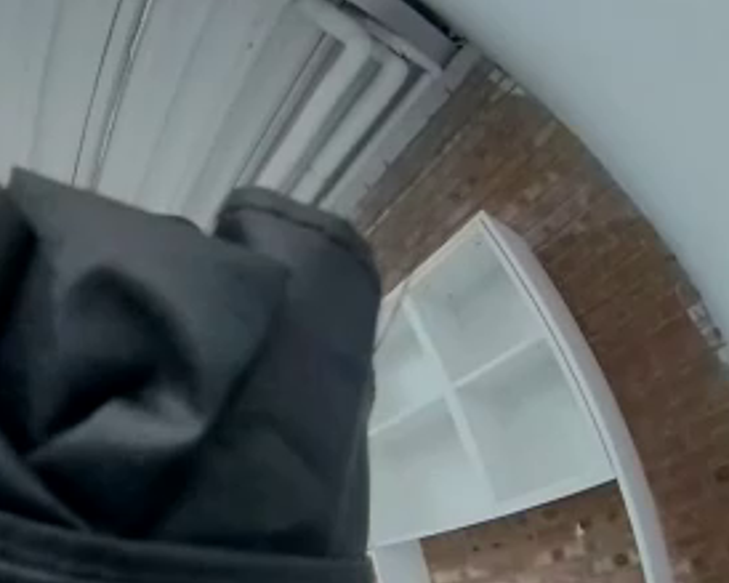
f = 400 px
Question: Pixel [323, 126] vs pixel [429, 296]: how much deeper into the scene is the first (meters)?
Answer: 0.23

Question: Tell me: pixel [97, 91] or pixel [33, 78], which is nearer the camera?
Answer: pixel [33, 78]

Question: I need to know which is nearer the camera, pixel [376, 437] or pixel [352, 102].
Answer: pixel [376, 437]

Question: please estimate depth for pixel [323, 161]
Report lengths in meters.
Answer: 1.55

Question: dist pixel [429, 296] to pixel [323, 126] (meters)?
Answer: 0.71

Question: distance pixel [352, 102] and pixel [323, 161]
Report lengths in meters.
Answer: 0.23

